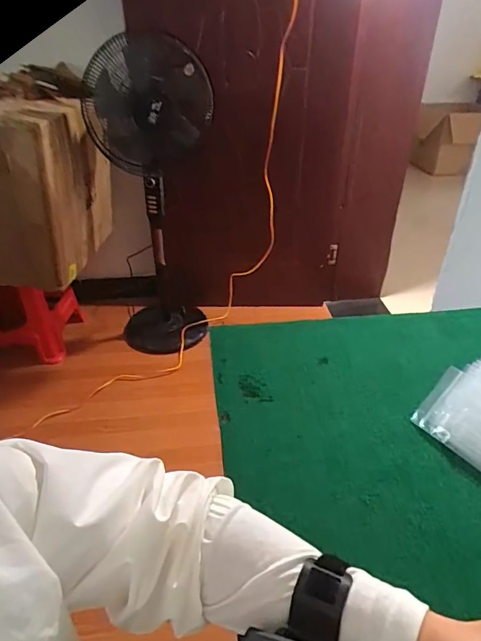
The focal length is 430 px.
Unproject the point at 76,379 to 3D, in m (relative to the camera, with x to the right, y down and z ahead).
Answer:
(-0.622, 0.223, 1.649)

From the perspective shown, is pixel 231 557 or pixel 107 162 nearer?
pixel 231 557

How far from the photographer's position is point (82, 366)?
172.4 cm

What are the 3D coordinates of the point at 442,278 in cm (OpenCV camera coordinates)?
(54.7, -11.3, 118.0)

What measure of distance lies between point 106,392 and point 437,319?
1.261m

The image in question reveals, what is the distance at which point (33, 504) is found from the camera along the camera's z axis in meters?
0.281

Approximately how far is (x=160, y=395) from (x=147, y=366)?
0.177 meters

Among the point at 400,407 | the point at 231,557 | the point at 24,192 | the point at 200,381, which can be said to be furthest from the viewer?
the point at 200,381

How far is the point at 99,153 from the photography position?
1.367 metres

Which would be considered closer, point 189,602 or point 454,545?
point 189,602

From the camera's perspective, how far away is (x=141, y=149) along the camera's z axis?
1.309m

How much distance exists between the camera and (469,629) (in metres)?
0.272

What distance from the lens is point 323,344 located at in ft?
2.050

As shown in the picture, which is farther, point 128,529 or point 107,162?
point 107,162

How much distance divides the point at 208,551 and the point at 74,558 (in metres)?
0.097

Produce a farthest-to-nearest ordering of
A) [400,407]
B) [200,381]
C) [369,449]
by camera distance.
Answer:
[200,381] > [400,407] > [369,449]

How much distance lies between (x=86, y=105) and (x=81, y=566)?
1.264 m

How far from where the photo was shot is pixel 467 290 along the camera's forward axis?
1.166 meters

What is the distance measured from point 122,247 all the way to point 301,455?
4.858ft

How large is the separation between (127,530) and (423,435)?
34.6cm

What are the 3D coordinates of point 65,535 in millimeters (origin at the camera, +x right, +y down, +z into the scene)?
(-116, 142, 287)

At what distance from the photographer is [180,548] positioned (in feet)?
1.058

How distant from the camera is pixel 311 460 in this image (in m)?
0.471
